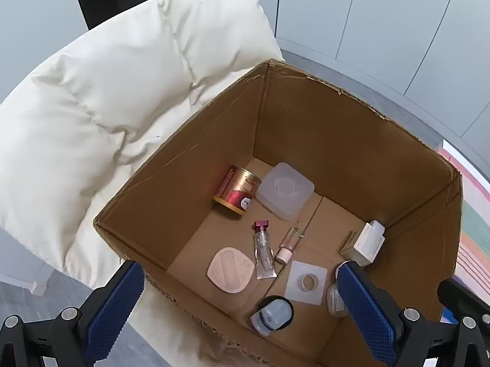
- Give the depth of the holed white card relative to the camera. Report lengths in cm.
- 36.2 centimetres
- I need the actual distance from the cardboard box at pixel column 319, row 120 to the red-gold can at pixel column 237, row 190, not the on-screen one. Report lengths in cm.
- 16.2 centimetres
- Quick one: is the pink puff under 4 centimetres wide? Reply YES or NO.
- NO
- What's the distance from my viewpoint to the magenta cap in cm?
- 38.5 centimetres
- Depth-wise, the chair or the cardboard box: which comes first?
- The chair
